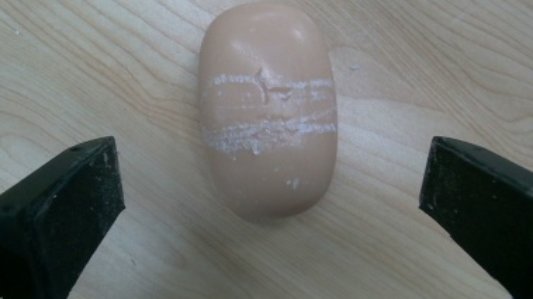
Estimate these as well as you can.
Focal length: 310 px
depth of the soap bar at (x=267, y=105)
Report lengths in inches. I'd say 4.7 in.
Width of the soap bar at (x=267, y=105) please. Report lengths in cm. 5.5 cm or so.
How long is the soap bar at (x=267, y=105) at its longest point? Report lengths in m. About 0.089 m, I think.
